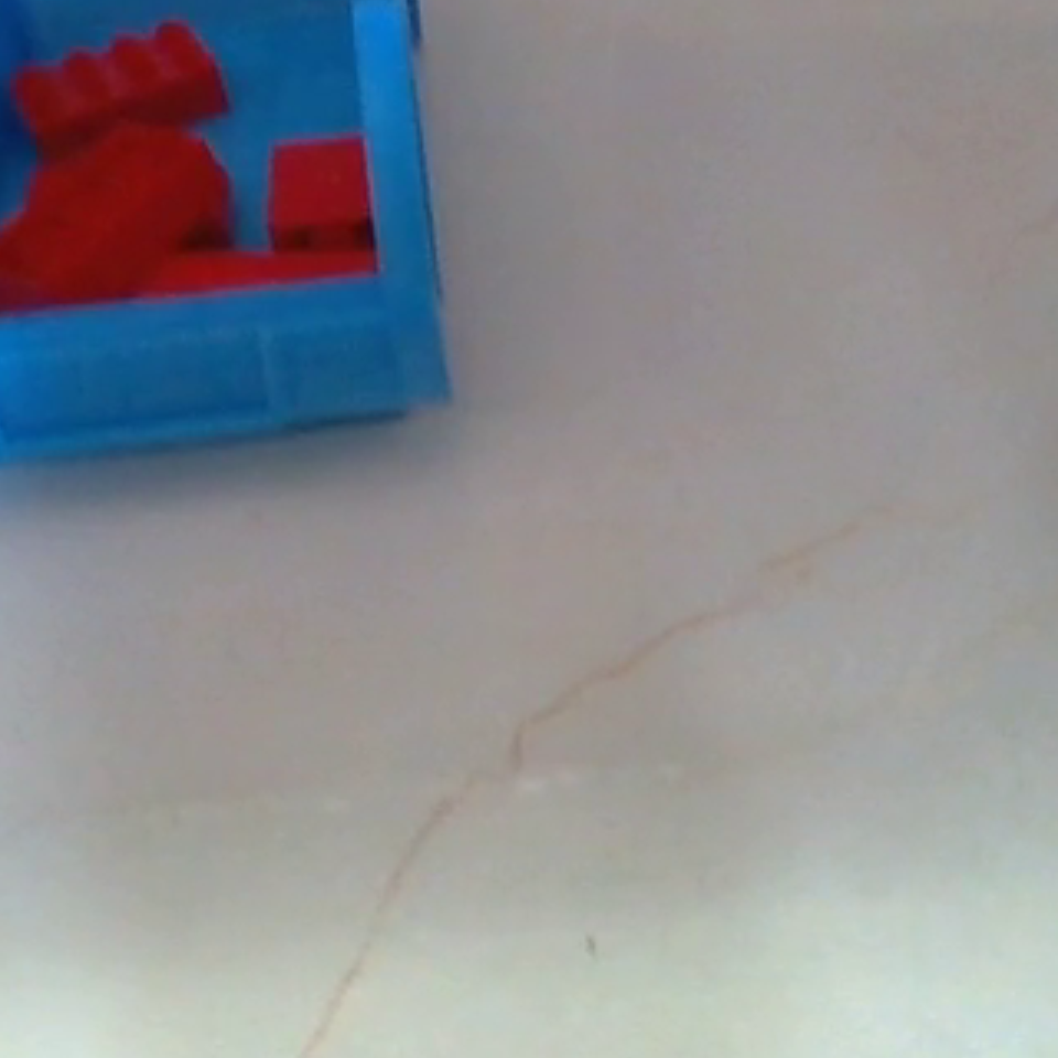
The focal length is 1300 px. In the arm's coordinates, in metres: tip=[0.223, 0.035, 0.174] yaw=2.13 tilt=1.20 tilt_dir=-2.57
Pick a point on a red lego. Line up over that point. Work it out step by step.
Red lego: at (319, 176)
Spot straight below the gripper: below the image
Error right in the image ≈ -0.074 m
Error up in the image ≈ 0.256 m
Image right, in the arm's axes = (cos(yaw), sin(yaw)) = (cos(2.13), sin(2.13)) = (-0.531, 0.848)
Image up, in the arm's axes = (-sin(yaw), cos(yaw)) = (-0.848, -0.531)
Move = error right * image right + error up * image up = -0.074 * (-0.531, 0.848) + 0.256 * (-0.848, -0.531) = (-0.178, -0.199) m
New position = tip + move = (0.223, 0.035) + (-0.178, -0.199) = (0.045, -0.164) m
Distance to move = sqrt((-0.178)^2 + (-0.199)^2) = 0.267 m
Lined up already (within 0.02 m)? 0.267 >= 0.02, so no
